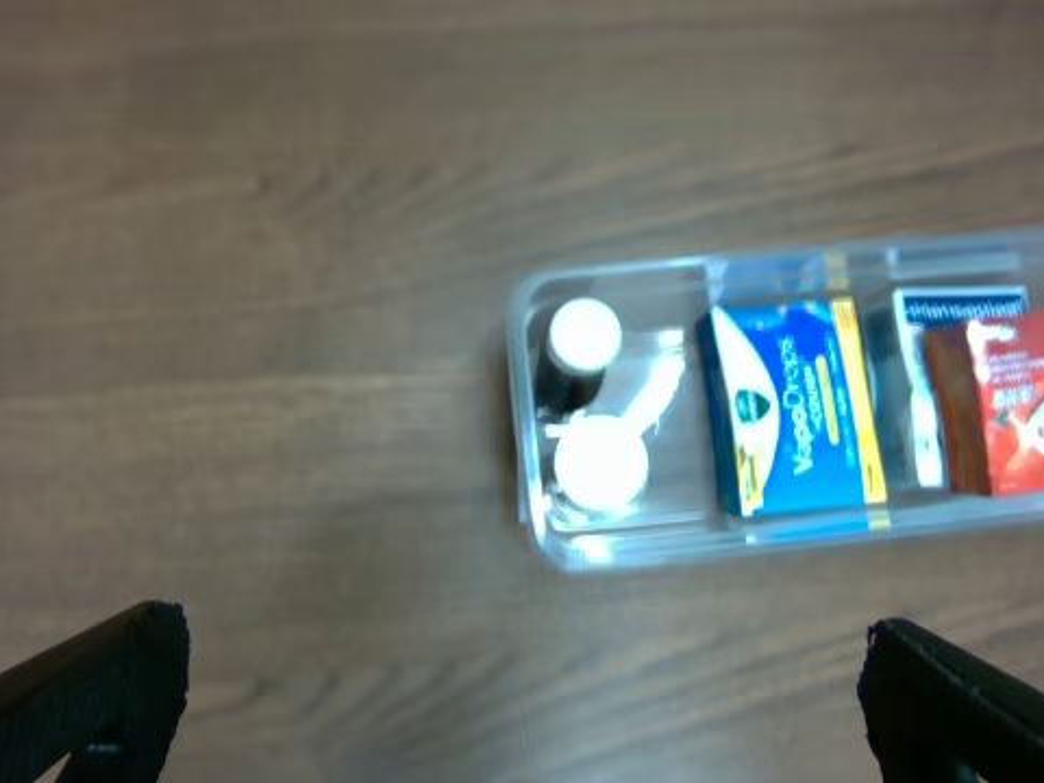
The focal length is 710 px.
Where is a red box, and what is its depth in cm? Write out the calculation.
Position in the image: (1010, 370)
Edges: (1003, 318), (1028, 490)
Size in the image = √((1028 − 1003)² + (490 − 318)²) = 174 px
Real size ≈ 8.4 cm
Distance from the camera = focal length × real size / size in the image = 710 × 8.4 / 174 = 34.3 cm
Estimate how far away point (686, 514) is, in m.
0.399
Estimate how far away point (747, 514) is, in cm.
36.6
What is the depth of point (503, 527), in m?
0.390
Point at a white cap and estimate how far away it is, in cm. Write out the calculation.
Position in the image: (586, 327)
Edges: (583, 299), (583, 375)
Size in the image = 375 − 299 = 76 px
Real size ≈ 3.2 cm
Distance from the camera = focal length × real size / size in the image = 710 × 3.2 / 76 = 29.9 cm
